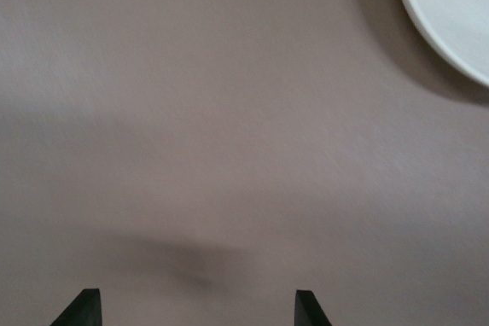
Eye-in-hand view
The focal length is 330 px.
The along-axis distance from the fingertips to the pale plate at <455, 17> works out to 0.03 m.
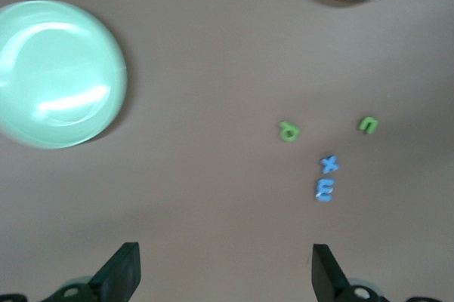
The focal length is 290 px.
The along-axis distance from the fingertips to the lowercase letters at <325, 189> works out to 0.32 m.
